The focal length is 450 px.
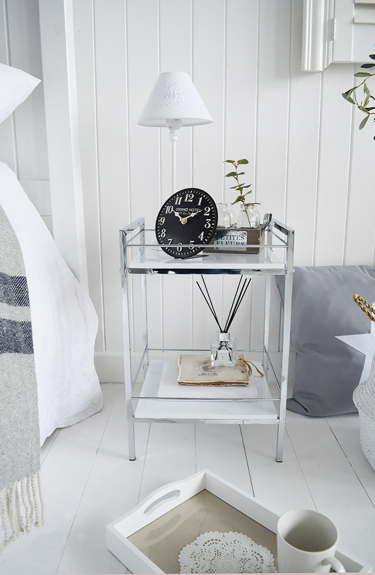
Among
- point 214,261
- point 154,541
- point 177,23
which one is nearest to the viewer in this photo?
point 154,541

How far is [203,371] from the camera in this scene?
1.44 meters

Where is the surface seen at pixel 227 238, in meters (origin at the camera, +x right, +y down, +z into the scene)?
(0.12, -0.14, 1.30)

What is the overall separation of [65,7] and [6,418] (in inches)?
49.8

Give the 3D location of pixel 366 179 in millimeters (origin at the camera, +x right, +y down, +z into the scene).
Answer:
(652, -394, 1644)

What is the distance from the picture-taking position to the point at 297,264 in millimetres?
1713

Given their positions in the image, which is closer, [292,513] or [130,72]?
[292,513]

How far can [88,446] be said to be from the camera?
140cm

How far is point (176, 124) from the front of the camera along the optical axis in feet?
4.43

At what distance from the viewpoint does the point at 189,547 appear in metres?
0.97

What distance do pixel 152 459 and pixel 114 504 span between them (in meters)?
0.21

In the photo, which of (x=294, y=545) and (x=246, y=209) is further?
(x=246, y=209)

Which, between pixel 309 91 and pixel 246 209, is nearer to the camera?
pixel 246 209

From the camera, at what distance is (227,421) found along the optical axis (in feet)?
4.21

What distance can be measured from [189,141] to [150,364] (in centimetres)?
81

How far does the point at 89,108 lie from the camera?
1591 millimetres

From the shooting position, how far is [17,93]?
1377 mm

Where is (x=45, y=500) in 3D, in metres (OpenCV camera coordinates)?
(-0.37, 0.55, 1.16)

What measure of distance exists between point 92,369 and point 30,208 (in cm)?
59

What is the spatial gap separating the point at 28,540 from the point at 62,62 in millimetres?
1377

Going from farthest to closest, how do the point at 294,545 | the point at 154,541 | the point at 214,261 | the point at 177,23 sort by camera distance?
the point at 177,23, the point at 214,261, the point at 154,541, the point at 294,545

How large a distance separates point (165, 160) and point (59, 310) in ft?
2.15

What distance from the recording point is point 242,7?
151 centimetres
